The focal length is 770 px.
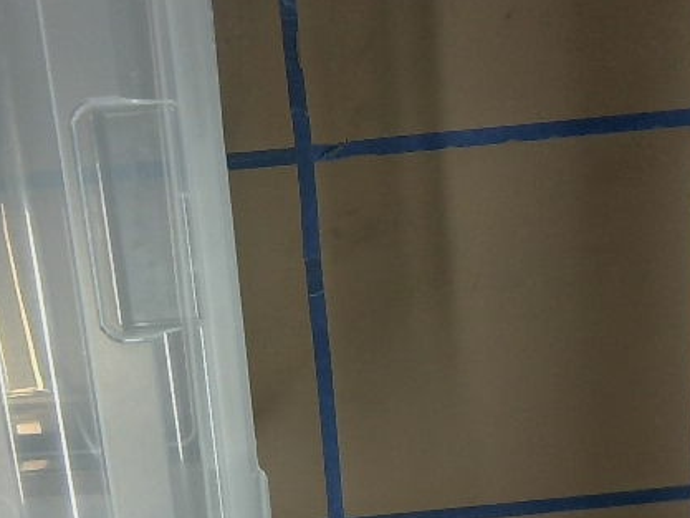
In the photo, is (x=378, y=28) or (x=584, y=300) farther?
(x=584, y=300)

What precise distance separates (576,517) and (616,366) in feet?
0.341

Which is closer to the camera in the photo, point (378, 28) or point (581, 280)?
point (378, 28)

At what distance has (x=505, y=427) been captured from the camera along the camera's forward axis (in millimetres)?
490

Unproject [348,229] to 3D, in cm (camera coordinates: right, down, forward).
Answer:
(0.2, -1.8, 46.1)

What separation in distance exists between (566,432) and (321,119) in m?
0.250

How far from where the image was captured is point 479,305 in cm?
47.5

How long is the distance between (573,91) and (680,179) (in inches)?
3.34

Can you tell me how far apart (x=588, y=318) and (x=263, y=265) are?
202 mm

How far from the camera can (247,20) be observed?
43.8cm

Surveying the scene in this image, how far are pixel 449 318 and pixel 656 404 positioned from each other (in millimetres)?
145

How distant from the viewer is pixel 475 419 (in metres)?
0.488

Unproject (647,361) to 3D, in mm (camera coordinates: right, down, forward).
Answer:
(189, 64, 488)

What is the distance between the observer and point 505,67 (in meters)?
0.451

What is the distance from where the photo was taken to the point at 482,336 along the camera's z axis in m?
0.478

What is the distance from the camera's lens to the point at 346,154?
454 mm

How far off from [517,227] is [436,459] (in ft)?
0.509

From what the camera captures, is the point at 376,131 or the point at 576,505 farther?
the point at 576,505

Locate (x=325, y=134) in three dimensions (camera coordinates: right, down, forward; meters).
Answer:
(-0.012, -0.072, 0.451)

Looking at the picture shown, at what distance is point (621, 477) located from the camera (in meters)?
0.500

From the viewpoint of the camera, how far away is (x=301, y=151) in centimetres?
45.2
